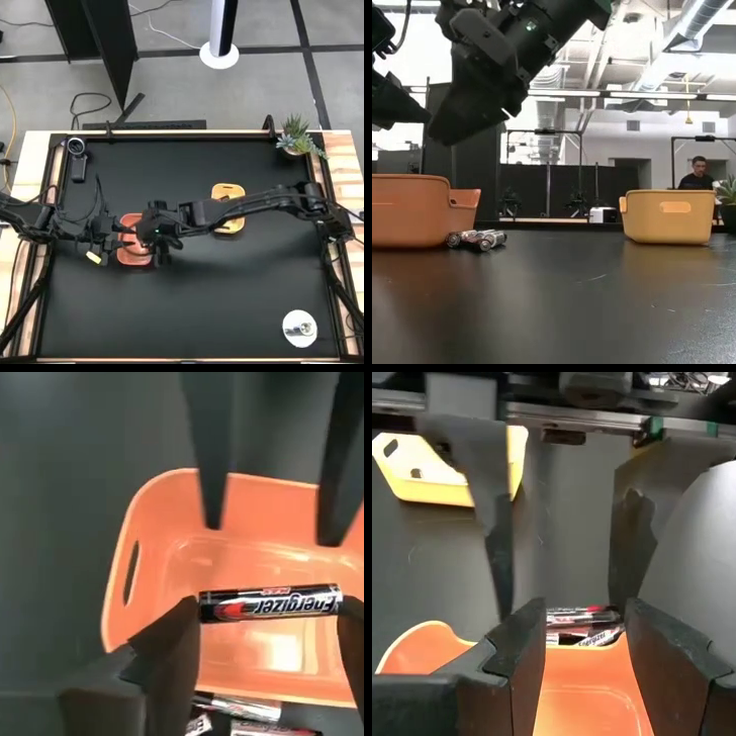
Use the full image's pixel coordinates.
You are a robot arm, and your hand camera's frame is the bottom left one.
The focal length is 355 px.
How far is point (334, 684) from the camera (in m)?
0.200
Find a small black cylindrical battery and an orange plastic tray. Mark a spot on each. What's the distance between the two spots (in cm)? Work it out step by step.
Small black cylindrical battery: at (268, 606), depth: about 10.5 cm
Orange plastic tray: at (162, 543), depth: about 20.8 cm
Difference across the image: about 5.6 cm
Depth difference = 20.8 - 10.5 = 10.3 cm
Total distance = sqrt(difference across the image^2 + depth difference^2) = sqrt(5.6^2 + 10.3^2) = 11.7 cm
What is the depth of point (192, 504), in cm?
20.2
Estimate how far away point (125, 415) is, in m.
0.261
